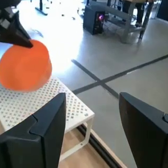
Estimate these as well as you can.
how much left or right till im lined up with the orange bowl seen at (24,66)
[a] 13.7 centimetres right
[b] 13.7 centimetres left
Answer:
[b]
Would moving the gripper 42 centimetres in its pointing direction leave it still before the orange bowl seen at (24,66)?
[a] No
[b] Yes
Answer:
[a]
